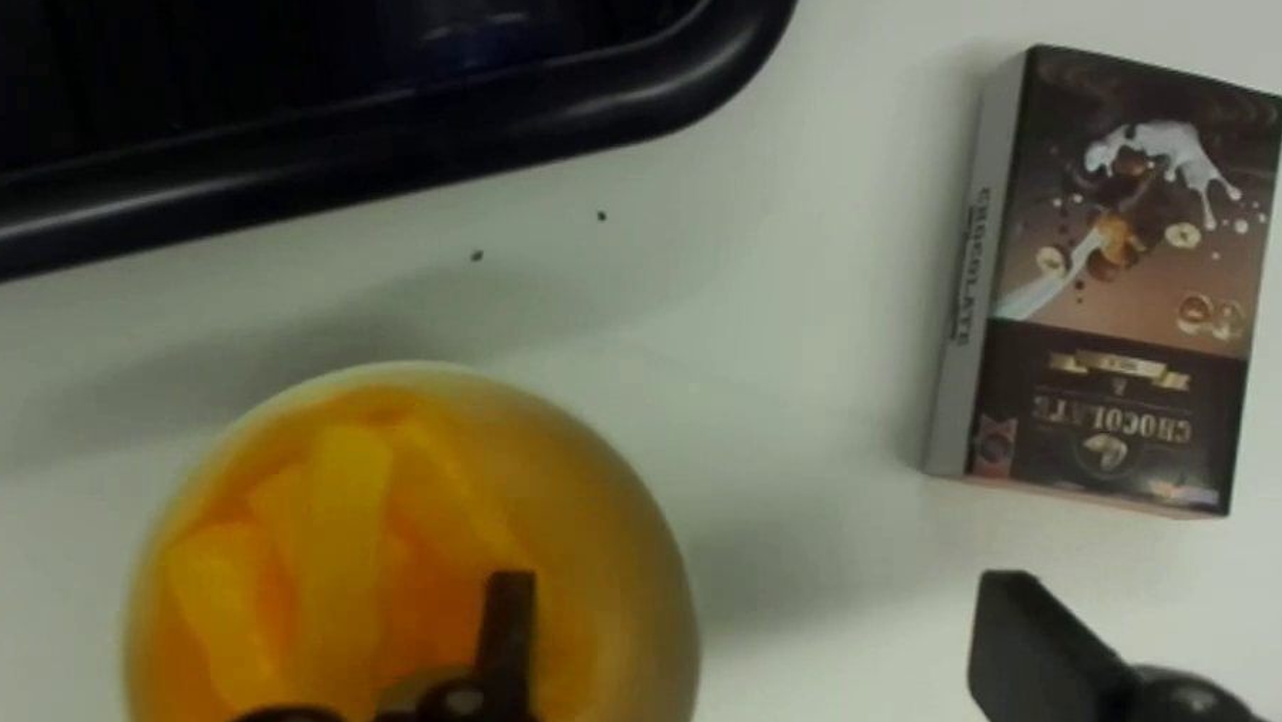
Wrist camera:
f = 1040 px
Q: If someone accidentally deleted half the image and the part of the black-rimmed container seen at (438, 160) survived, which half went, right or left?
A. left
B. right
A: B
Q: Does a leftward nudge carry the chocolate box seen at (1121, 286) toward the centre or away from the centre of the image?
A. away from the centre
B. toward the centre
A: B
